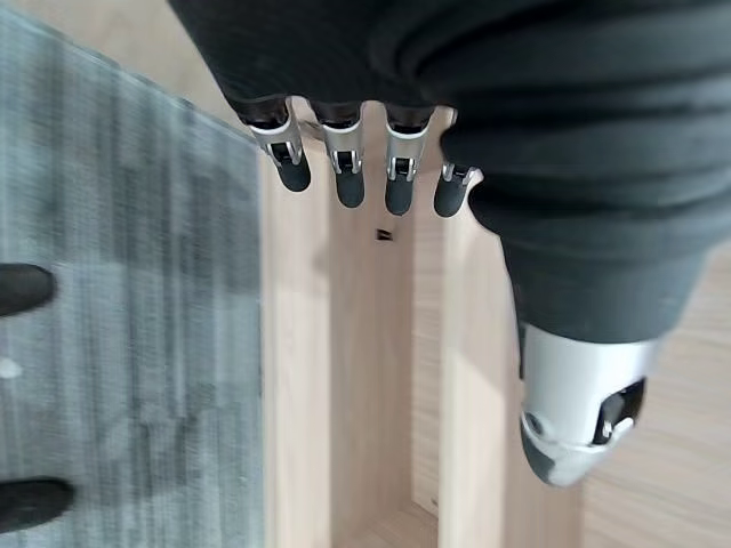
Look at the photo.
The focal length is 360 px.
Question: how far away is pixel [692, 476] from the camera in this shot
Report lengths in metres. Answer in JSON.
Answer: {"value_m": 0.464}

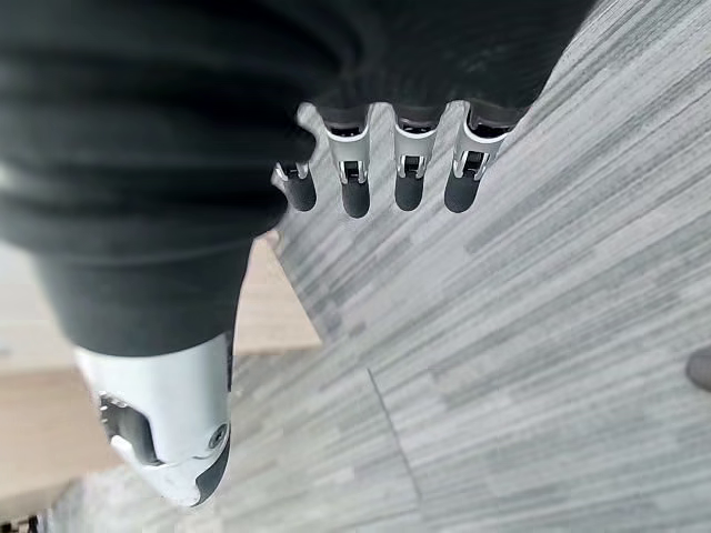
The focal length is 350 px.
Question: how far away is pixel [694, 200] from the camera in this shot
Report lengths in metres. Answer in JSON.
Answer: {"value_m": 0.463}

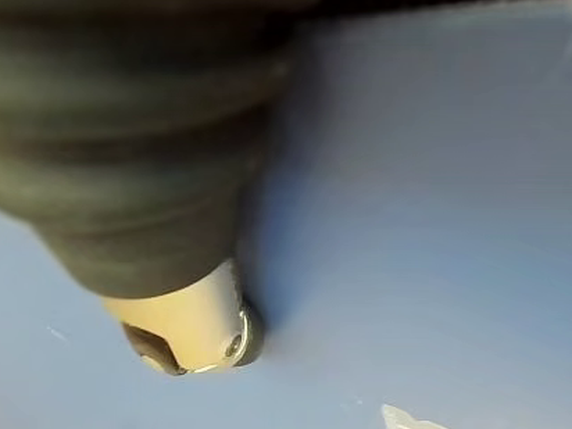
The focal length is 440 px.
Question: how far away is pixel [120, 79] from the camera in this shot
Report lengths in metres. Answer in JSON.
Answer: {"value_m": 0.060}

